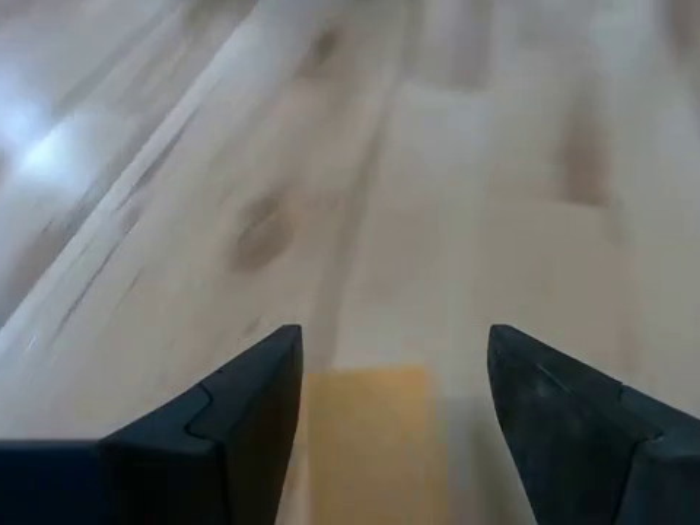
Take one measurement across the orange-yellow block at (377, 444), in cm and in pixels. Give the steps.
True size: about 3.3 cm
Edges: (308, 444), (444, 444)
Apparent size = 444 - 308 = 136 px
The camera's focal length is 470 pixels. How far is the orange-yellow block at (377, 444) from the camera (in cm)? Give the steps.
Depth = focal length * true size / apparent size = 470 * 3.3 / 136 = 11.4 cm
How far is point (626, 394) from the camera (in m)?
0.073
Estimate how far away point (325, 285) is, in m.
0.147
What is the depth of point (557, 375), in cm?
7.9
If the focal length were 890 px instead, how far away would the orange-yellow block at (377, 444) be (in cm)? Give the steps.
Depth = focal length * true size / apparent size = 890 * 3.3 / 136 = 21.6 cm
